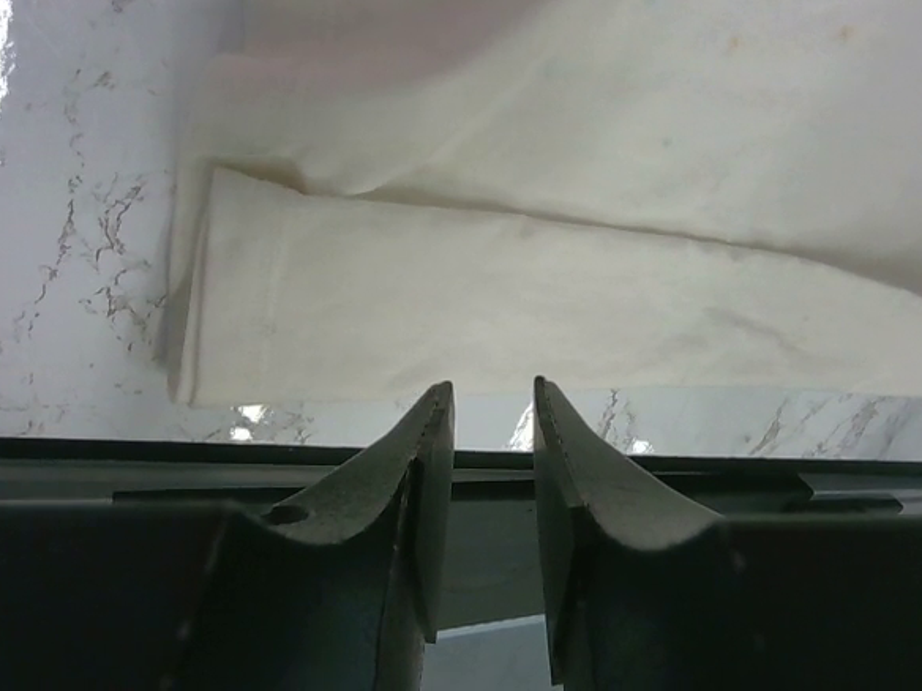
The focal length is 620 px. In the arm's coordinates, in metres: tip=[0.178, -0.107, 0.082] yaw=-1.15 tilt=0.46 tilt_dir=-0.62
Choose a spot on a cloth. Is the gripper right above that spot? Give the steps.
Cloth: at (580, 158)
Going straight down, the gripper lands at: (401, 245)
Error right in the image ≈ 0.065 m
Error up in the image ≈ 0.019 m
Image right, in the arm's axes = (cos(yaw), sin(yaw)) = (cos(-1.15), sin(-1.15)) = (0.408, -0.913)
Image up, in the arm's axes = (-sin(yaw), cos(yaw)) = (0.913, 0.408)
Move = error right × image right + error up × image up = 0.065 × (0.408, -0.913) + 0.019 × (0.913, 0.408) = (0.044, -0.052) m
Goal = tip + move = (0.178, -0.107) + (0.044, -0.052) = (0.222, -0.159) m
Length of the move = √(0.044² + (-0.052)²) = 0.068 m
Lined up (within 0.02 m)? 0.068 ≥ 0.02, so no
